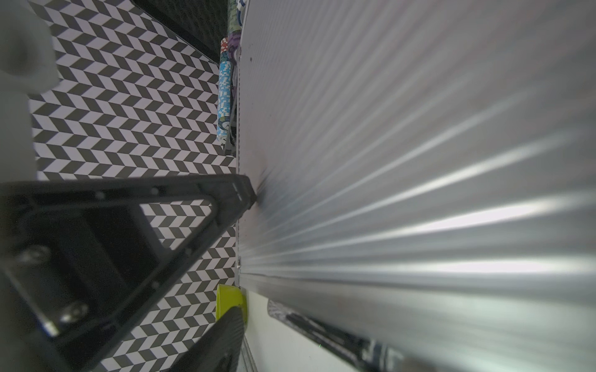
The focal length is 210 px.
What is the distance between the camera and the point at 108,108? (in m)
Roughly 0.465 metres.
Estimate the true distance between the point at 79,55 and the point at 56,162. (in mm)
Around 214 millimetres.
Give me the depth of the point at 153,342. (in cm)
The camera is 46.1 centimetres from the point at 153,342.
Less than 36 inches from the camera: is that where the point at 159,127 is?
Yes
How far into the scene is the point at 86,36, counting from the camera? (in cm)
44.5 centimetres, roughly.
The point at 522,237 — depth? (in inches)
It's about 1.4 inches away.
